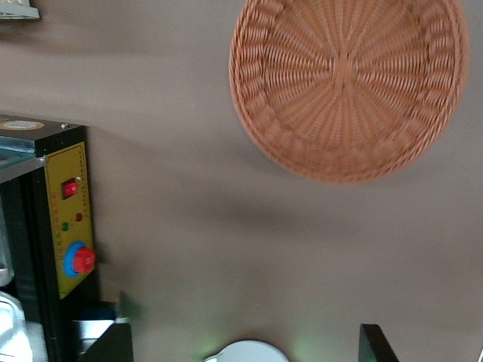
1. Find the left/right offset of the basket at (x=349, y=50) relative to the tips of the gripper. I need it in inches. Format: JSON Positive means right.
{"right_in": 4.3}
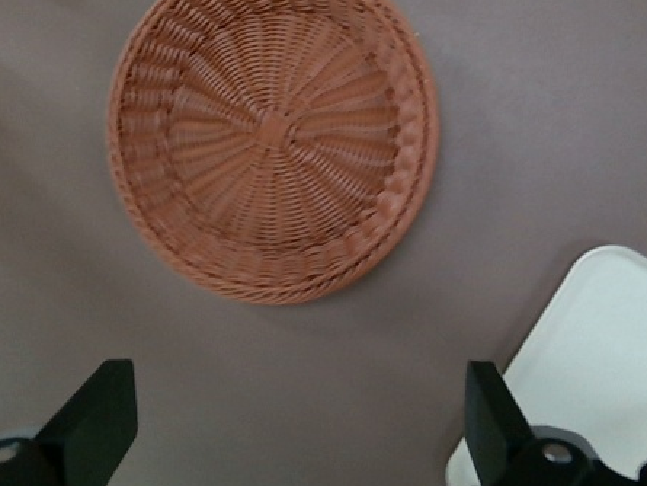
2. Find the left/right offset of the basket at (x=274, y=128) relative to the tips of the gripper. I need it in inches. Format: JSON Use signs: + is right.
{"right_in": -2.1}
